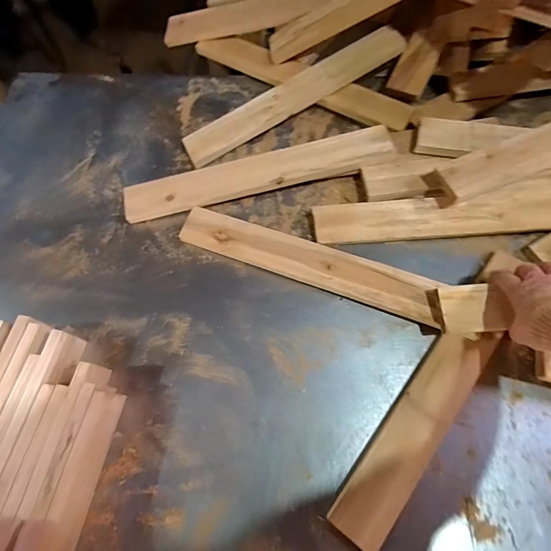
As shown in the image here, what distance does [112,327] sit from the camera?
0.603 meters

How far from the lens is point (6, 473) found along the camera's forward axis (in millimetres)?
460

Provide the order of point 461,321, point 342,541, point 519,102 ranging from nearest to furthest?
point 342,541, point 461,321, point 519,102

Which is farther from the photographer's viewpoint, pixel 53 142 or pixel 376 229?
pixel 53 142

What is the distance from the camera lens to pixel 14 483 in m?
0.456

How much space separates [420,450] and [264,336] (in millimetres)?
273

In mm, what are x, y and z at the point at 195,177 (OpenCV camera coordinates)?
(-148, -182, 668)

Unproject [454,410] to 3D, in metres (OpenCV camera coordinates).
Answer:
(0.255, 0.192, 0.514)

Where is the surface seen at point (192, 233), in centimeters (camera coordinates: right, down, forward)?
(-14.6, -7.4, 63.8)

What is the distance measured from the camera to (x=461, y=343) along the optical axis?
1.816 feet

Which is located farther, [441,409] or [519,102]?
[519,102]

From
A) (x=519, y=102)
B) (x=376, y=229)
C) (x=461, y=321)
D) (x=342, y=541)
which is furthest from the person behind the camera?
(x=519, y=102)

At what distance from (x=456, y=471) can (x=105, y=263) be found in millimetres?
644

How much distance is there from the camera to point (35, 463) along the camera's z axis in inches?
18.31

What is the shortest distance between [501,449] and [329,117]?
0.665 metres

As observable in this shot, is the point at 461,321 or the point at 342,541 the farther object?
the point at 461,321

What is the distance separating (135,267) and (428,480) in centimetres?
56.3

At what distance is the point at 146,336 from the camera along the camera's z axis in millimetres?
587

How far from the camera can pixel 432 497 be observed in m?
0.488

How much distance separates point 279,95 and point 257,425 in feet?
2.059

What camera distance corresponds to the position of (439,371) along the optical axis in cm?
53.7

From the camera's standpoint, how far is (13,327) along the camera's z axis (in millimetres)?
536

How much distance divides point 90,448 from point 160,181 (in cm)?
44.7
